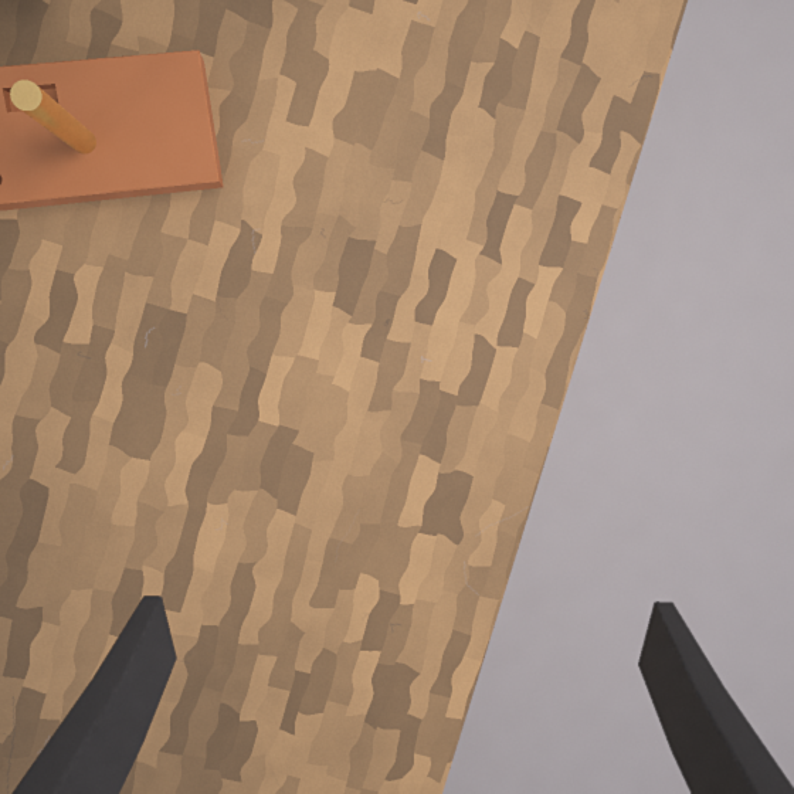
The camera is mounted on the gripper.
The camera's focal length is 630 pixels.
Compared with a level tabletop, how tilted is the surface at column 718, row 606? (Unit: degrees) 0°
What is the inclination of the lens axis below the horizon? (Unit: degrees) 82°
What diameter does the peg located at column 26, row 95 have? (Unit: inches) 0.3 in
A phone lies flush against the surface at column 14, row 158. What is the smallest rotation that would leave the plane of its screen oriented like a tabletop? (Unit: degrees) 0°
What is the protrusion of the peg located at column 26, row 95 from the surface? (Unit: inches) 1.7 in
